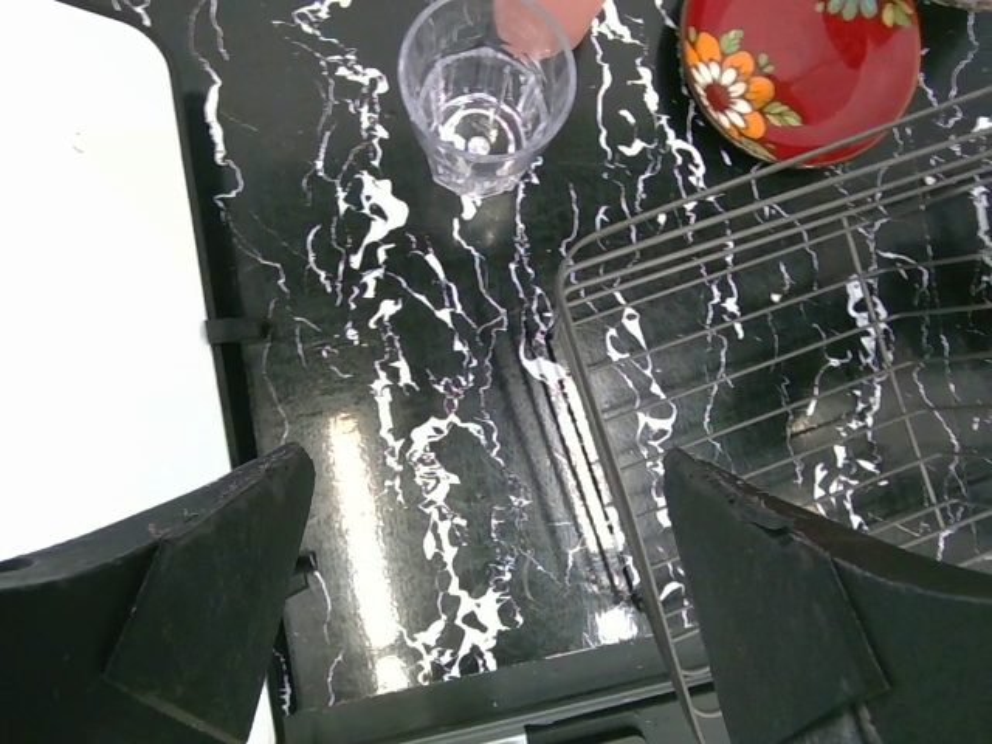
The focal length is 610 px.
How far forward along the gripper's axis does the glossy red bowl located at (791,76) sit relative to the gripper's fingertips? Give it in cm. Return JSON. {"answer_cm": 31.8}
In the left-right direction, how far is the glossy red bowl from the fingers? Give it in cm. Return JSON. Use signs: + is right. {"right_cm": 18.9}
